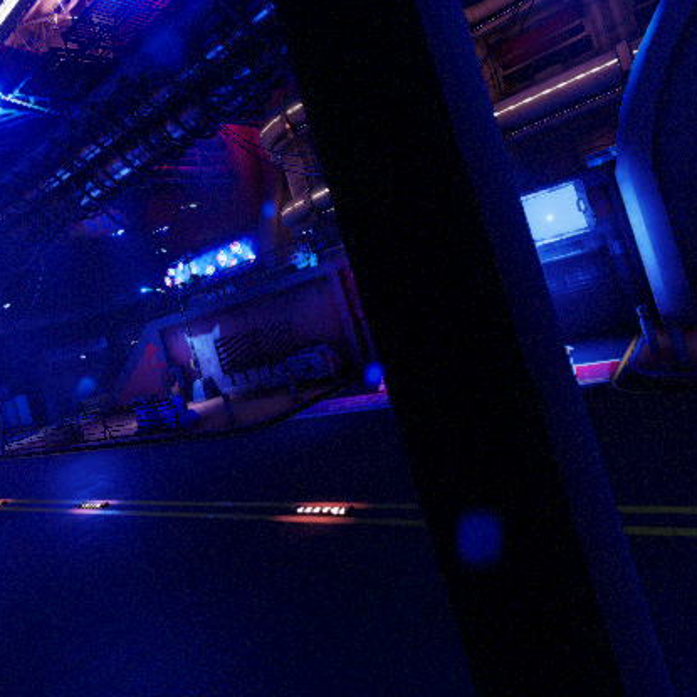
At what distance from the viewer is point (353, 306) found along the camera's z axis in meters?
21.9

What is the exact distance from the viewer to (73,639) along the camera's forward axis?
7437 millimetres

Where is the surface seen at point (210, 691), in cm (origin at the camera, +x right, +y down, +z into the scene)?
(-138, 330, 568)

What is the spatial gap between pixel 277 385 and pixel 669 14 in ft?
61.3

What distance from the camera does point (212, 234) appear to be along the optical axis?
4372 cm

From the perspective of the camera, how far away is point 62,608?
27.6ft

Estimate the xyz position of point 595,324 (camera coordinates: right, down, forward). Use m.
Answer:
(7.78, -0.90, 17.69)

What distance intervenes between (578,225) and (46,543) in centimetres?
1618

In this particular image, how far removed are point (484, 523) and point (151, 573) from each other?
9.33m

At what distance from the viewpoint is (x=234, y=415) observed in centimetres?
2006

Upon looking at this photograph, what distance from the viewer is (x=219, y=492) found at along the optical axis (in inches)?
471

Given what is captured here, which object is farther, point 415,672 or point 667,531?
point 667,531

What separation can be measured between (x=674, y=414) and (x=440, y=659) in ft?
20.6

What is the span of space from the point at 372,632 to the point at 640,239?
12.3m

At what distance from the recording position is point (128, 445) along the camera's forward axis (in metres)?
21.3

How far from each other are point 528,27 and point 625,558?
2532cm

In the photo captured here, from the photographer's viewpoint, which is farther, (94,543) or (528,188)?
(528,188)

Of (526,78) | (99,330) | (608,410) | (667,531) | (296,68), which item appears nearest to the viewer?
(296,68)

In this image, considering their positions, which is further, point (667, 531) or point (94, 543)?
point (94, 543)

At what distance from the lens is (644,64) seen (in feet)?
41.8

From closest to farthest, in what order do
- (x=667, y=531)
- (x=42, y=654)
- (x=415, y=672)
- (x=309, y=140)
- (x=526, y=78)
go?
(x=415, y=672), (x=667, y=531), (x=42, y=654), (x=526, y=78), (x=309, y=140)

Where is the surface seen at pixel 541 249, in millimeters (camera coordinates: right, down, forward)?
(6090, -3276, 17274)

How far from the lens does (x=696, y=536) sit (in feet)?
19.8
